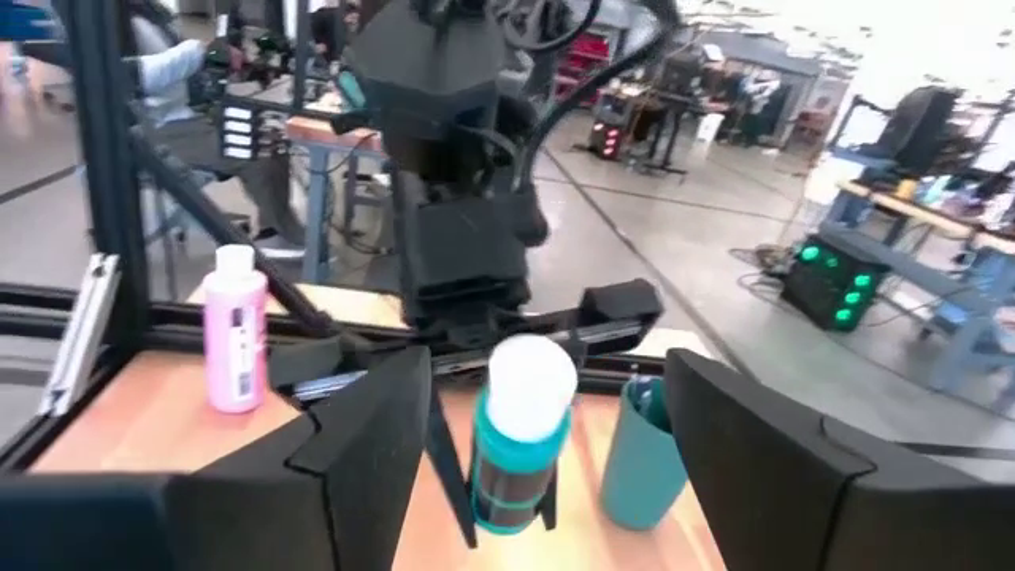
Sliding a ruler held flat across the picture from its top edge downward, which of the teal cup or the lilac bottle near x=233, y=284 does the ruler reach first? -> the lilac bottle
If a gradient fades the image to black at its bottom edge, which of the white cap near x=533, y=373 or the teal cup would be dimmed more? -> the teal cup
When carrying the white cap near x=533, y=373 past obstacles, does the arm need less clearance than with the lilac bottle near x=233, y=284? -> yes
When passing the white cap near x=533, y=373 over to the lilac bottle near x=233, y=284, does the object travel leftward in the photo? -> yes
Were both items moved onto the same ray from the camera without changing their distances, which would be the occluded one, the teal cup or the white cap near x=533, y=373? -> the teal cup
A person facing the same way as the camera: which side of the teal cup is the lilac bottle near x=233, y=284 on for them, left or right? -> left
